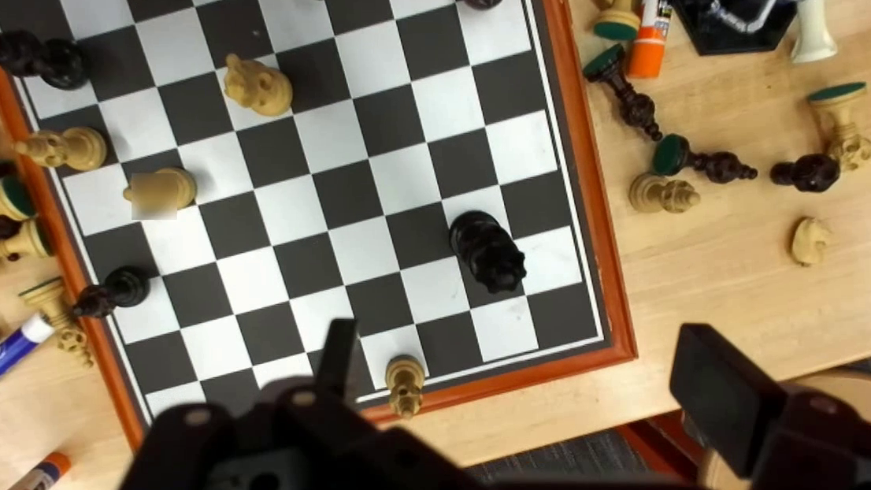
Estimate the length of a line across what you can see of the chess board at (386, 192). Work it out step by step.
Actual size ≈ 37.6 cm
Endpoints: (41, 215), (598, 179)
Size in pixels = √((598 − 41)² + (215 − 179)²) = 558 px
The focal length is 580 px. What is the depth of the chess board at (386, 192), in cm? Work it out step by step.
Distance from the camera = focal length × actual size / size in pixels = 580 × 37.6 / 558 = 39.1 cm
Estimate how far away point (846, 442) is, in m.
0.10
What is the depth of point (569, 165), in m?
0.39
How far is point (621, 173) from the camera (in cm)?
39.4
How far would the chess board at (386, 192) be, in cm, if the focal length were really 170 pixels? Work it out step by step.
Distance from the camera = focal length × actual size / size in pixels = 170 × 37.6 / 558 = 11.5 cm
